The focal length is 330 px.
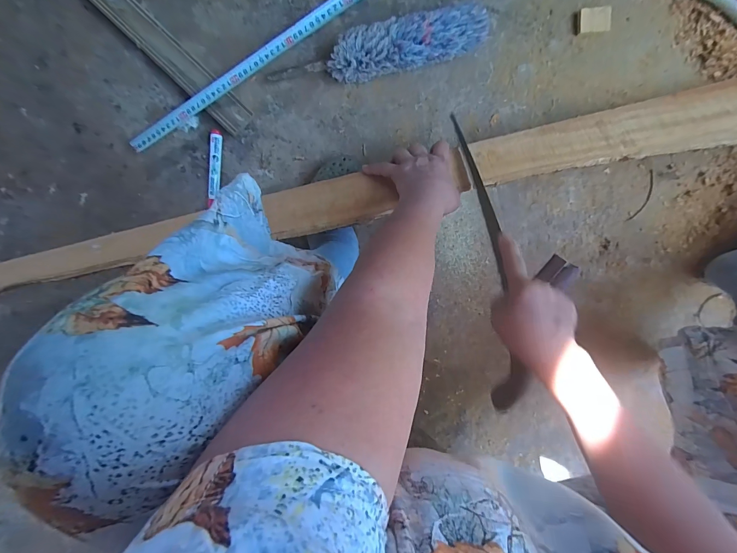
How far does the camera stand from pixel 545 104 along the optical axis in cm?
51.5

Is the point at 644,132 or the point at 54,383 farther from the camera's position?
the point at 644,132

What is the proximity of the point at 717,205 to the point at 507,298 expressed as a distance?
44.7 centimetres

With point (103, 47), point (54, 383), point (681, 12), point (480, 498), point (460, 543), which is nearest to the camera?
point (54, 383)

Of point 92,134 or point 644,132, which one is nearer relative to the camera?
point 644,132

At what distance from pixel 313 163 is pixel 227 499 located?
0.509 meters

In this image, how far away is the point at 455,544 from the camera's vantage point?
15.3 centimetres

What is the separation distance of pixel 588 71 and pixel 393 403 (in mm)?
602

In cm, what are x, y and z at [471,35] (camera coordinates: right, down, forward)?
(14.6, -34.4, 47.1)

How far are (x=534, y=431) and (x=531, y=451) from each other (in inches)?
1.52

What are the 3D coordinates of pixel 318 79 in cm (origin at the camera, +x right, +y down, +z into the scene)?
(-8.0, -31.5, 52.7)

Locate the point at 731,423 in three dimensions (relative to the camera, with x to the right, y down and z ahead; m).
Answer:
(0.399, 0.162, 0.364)

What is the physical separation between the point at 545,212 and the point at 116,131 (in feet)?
2.399

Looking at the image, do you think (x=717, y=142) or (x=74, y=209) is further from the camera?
(x=74, y=209)

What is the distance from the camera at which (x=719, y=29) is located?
0.483 meters

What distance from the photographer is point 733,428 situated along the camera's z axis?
361 millimetres

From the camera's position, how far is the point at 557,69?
1.667 feet

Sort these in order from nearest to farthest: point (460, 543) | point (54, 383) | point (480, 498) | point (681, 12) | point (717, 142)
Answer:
point (54, 383) → point (460, 543) → point (480, 498) → point (717, 142) → point (681, 12)

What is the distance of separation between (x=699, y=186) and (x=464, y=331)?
42.5cm

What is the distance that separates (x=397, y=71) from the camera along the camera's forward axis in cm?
50.5

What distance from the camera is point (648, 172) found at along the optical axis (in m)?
0.516

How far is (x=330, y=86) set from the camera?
1.733ft

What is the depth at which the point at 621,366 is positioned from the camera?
1.795 ft
